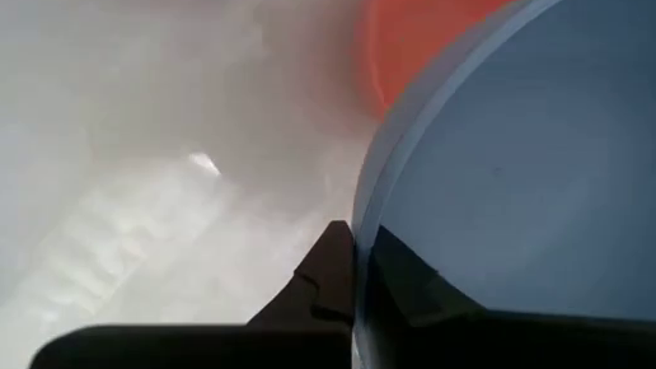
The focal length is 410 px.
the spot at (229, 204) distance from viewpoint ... 27.9 cm.
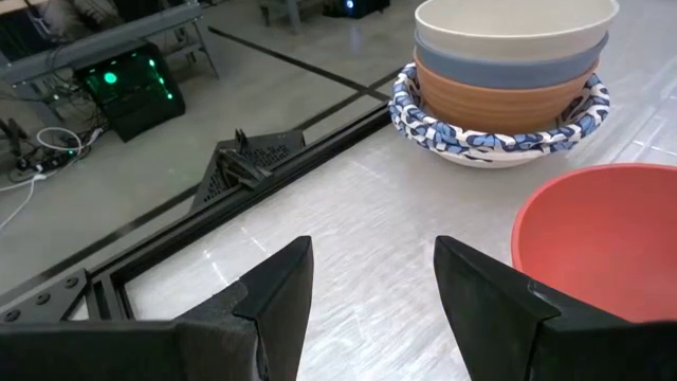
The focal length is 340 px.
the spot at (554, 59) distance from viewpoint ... 23.9 cm.
